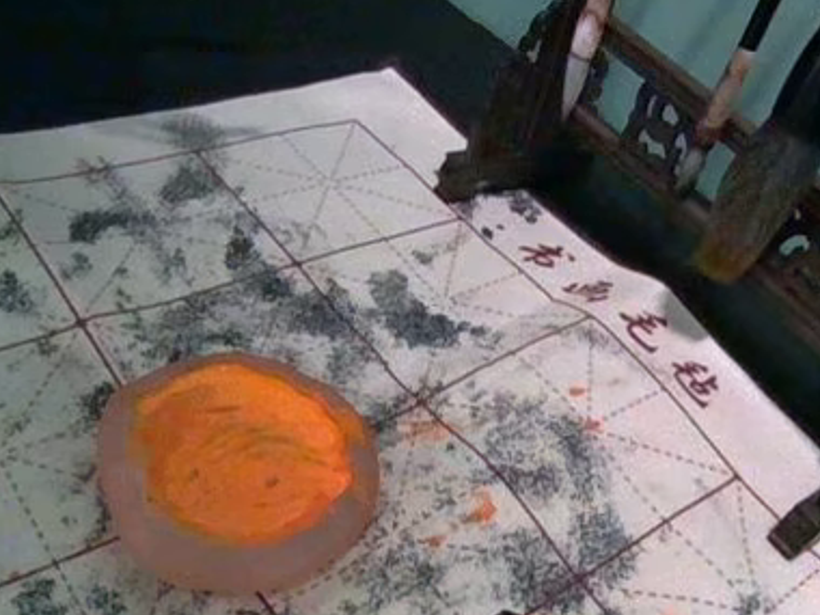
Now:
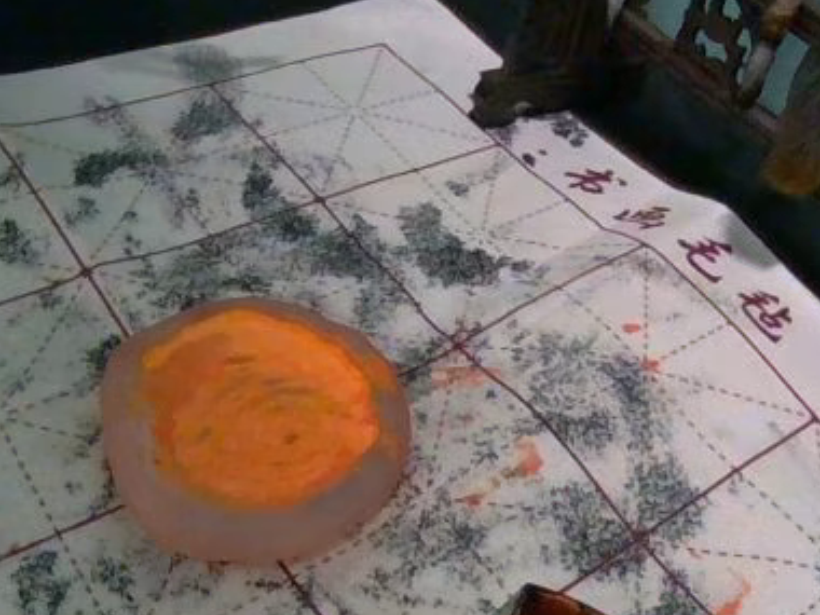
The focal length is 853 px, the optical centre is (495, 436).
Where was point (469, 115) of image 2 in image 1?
[434, 190]
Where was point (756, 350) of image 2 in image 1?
[686, 414]
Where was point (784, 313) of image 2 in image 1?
[712, 382]
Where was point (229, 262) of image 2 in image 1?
[213, 318]
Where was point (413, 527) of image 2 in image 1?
[379, 565]
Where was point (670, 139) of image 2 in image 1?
[614, 219]
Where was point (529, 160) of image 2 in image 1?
[488, 234]
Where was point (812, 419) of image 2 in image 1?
[734, 477]
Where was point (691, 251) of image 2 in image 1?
[631, 323]
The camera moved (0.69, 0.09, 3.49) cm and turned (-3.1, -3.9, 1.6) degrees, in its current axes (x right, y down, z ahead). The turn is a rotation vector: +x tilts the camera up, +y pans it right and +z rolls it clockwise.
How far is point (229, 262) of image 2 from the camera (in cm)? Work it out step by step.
Match in image 1: (213, 318)
Lens distortion: small
Corrected for the turn = (213, 318) rotated by (3.1, 3.9, -1.6) degrees = (270, 280)
Shift in x = 270 - 229 = 41 px
Pixels from centre = 270 - 495 = -225 px
Depth = (focal length * move right - pixels from centre * move ahead) / shift = (853 * 0.69 - (-225) * 3.49) / 41 = (588.57 - (-785.25)) / 41 = 1373.82 / 41 = 33.5 cm
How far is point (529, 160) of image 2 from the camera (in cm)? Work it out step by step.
Match in image 1: (488, 234)
Lens distortion: small
Corrected for the turn = (488, 234) rotated by (3.1, 3.9, -1.6) degrees = (540, 184)
Shift in y = 184 - 160 = 24 px
Pixels from centre = 184 - 436 = -252 px
Depth = (focal length * move down - pixels from centre * move ahead) / shift = (853 * 0.09 - (-252) * 3.49) / 24 = (76.77 - (-879.48)) / 24 = 956.25 / 24 = 39.8 cm
